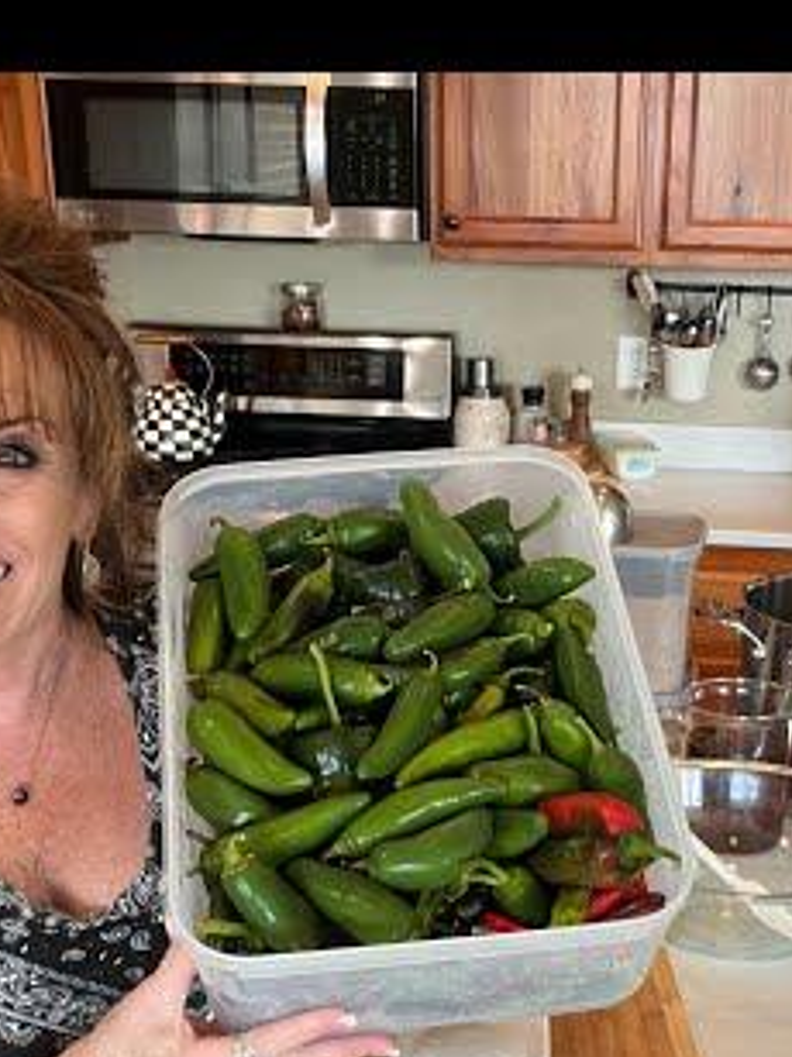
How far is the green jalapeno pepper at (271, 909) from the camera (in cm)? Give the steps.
Edge pixels: (232, 857), (303, 951)
Actual span ≈ 7.0 cm
Span in pixels = √((303 − 232)² + (951 − 857)²) = 118 px
Focal length ≈ 1440 px
Distance = focal length × actual span / span in pixels = 1440 × 7.0 / 118 = 85.4 cm
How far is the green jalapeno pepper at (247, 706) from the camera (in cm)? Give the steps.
Edge pixels: (204, 675), (294, 731)
Actual span ≈ 7.2 cm
Span in pixels = √((294 − 204)² + (731 − 675)²) = 106 px
Distance = focal length × actual span / span in pixels = 1440 × 7.2 / 106 = 97.8 cm
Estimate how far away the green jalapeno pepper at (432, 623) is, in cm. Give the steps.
Edge pixels: (383, 652), (496, 602)
Actual span ≈ 9.1 cm
Span in pixels = √((496 − 383)² + (652 − 602)²) = 124 px
Distance = focal length × actual span / span in pixels = 1440 × 9.1 / 124 = 105.7 cm
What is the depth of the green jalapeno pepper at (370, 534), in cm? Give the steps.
Edge pixels: (327, 534), (405, 534)
Actual span ≈ 6.3 cm
Span in pixels = 405 − 327 = 78 px
Distance = focal length × actual span / span in pixels = 1440 × 6.3 / 78 = 116.3 cm
